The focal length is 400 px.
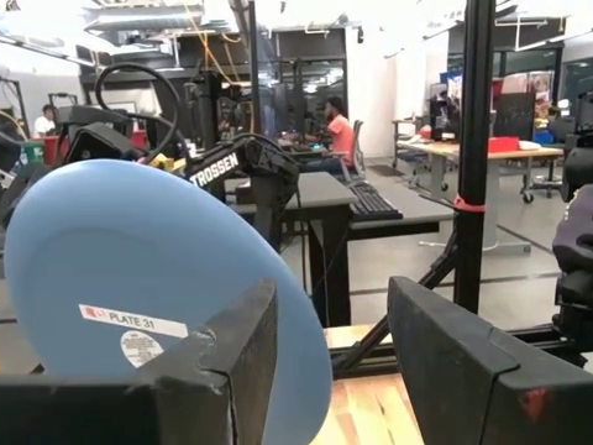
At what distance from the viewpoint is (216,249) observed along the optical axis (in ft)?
0.690

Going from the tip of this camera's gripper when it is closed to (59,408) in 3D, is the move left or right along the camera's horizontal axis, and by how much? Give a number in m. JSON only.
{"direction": "left", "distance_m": 0.033}

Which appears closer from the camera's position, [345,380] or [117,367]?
[117,367]

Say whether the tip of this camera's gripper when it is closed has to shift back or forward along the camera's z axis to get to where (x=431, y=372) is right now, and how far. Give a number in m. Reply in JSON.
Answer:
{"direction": "back", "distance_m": 0.029}

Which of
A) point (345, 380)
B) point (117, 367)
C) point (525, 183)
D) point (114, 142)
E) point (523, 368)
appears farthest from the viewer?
point (525, 183)

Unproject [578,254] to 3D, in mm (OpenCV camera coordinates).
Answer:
(229, 25, 318)

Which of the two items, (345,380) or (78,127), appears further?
(345,380)

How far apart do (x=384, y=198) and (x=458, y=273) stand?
0.812 m

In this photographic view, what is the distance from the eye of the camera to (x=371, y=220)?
4.195ft

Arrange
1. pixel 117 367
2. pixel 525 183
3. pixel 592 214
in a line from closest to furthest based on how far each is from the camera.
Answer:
1. pixel 117 367
2. pixel 592 214
3. pixel 525 183

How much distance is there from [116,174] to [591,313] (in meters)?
0.876

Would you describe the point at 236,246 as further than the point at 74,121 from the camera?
No

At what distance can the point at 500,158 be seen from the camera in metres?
3.189

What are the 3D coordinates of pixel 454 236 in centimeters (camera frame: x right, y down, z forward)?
(27.6, 2.5, 69.8)

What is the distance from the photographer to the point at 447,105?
420.5cm

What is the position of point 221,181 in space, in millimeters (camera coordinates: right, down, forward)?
(-109, -61, 591)

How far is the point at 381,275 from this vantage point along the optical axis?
3211mm

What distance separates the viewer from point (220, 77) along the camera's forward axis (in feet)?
4.061

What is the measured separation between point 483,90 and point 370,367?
0.521 meters

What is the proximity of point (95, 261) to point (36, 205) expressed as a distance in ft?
0.163

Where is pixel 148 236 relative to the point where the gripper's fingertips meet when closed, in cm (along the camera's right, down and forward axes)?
(-9.0, -1.3, 10.5)

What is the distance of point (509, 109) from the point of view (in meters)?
3.382

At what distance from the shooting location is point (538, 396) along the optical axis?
0.166 ft

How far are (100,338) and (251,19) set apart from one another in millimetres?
1004

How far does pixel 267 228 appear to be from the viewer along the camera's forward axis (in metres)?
0.692

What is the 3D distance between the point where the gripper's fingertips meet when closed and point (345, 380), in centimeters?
69.7

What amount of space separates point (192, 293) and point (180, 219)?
0.042 m
